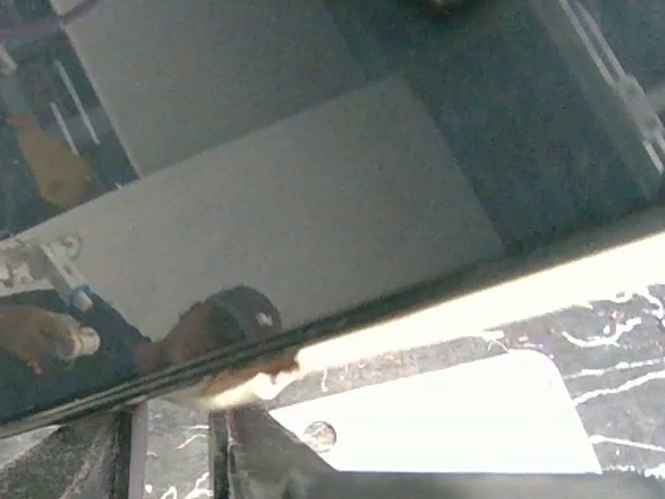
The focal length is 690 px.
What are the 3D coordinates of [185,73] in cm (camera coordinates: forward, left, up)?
(7.2, 1.6, 1.9)

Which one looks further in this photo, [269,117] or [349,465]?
[349,465]

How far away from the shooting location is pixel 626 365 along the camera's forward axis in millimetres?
363

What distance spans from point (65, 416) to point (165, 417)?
25.1cm

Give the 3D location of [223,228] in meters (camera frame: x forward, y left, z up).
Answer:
(0.070, 0.011, 0.002)

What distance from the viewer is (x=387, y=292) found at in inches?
2.48

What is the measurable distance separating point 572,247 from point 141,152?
45 mm

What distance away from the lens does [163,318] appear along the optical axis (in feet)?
0.25

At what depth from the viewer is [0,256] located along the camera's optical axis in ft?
0.29

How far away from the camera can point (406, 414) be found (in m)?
0.34

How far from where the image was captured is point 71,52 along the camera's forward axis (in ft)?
0.26

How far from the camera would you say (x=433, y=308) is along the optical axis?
0.06 m

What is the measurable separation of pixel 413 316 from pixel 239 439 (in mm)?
42

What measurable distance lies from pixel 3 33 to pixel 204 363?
0.05 metres

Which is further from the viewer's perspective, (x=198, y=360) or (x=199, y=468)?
(x=199, y=468)

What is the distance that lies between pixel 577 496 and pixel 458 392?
12.46 inches

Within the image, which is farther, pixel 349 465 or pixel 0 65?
pixel 349 465

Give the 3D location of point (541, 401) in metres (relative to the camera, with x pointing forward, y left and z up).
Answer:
(0.345, -0.098, -0.074)

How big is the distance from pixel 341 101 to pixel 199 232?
0.066ft

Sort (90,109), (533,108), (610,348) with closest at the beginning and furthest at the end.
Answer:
(533,108), (90,109), (610,348)

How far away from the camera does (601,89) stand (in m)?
0.06

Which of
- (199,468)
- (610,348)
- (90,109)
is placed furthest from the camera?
(610,348)

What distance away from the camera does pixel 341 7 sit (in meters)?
0.07
